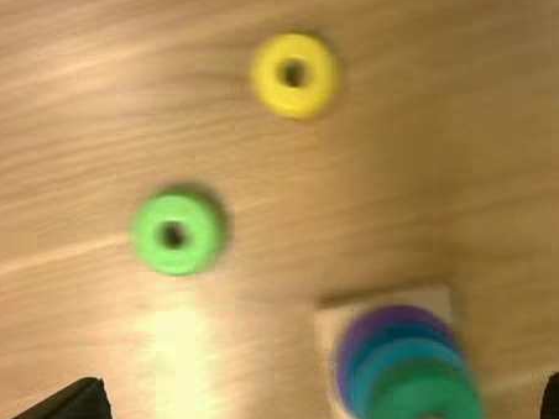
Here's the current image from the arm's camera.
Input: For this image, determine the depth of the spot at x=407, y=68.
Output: 11.7 inches
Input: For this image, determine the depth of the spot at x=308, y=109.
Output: 11.2 inches
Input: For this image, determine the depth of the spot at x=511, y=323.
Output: 12.1 inches
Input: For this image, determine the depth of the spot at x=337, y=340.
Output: 11.4 inches
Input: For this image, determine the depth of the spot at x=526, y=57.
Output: 11.5 inches
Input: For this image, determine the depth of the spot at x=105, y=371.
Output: 12.5 inches
